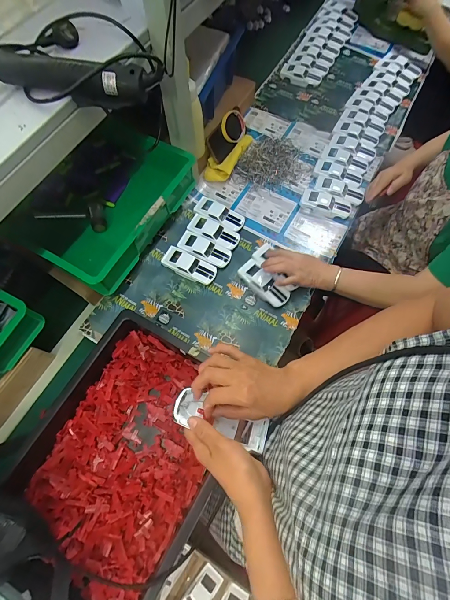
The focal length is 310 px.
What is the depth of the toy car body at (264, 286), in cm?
71.3
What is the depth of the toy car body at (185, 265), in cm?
72.3
